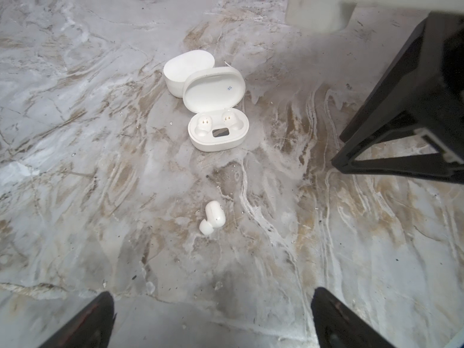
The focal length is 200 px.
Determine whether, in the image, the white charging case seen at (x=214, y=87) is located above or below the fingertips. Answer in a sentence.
The white charging case seen at (x=214, y=87) appears above the fingertips in the image.
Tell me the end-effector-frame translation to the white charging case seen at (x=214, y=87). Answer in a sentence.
You'd move 0.5 centimetres right, 8.3 centimetres up and 14.8 centimetres forward.
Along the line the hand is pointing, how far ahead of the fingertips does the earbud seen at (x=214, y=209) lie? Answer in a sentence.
It's 7.9 centimetres.
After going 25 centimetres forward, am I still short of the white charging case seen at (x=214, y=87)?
Nope
